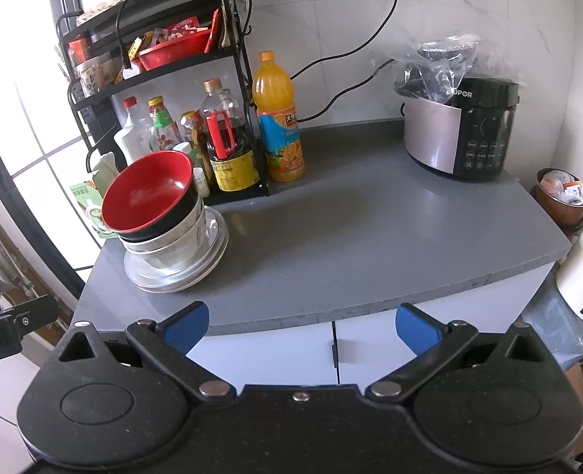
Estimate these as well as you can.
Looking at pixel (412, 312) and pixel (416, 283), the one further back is pixel (416, 283).
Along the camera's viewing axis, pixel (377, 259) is 45.3 cm out.
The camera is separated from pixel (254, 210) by 59.6 cm.
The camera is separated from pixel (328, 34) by 57.4 cm.
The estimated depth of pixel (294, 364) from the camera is 53.4 cm.
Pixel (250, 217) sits 58.4 cm from the camera.
